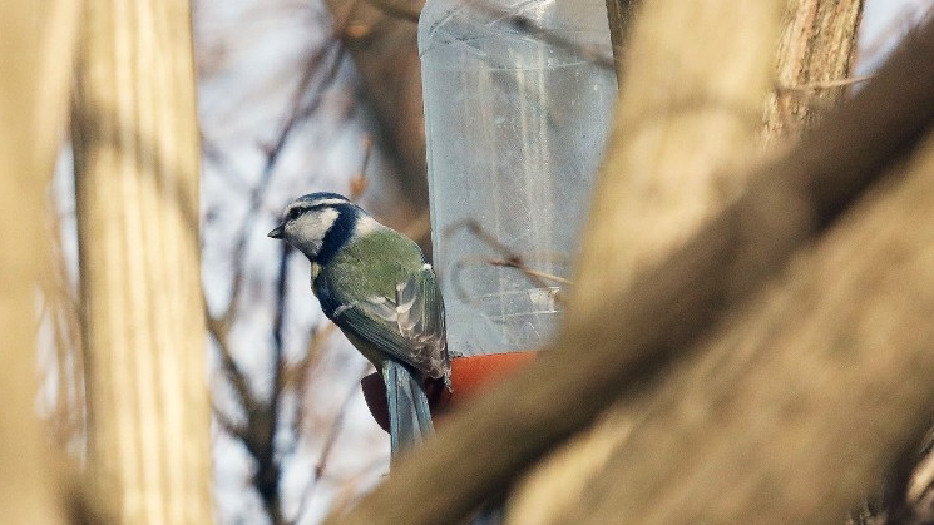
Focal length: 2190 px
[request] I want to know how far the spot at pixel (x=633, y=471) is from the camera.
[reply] 42.5 centimeters
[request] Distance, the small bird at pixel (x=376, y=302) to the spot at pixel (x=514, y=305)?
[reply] 10.6 centimeters
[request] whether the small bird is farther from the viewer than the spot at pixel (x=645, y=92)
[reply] yes
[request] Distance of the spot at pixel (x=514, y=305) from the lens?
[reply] 79.4 centimeters
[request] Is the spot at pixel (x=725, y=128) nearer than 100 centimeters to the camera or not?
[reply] yes
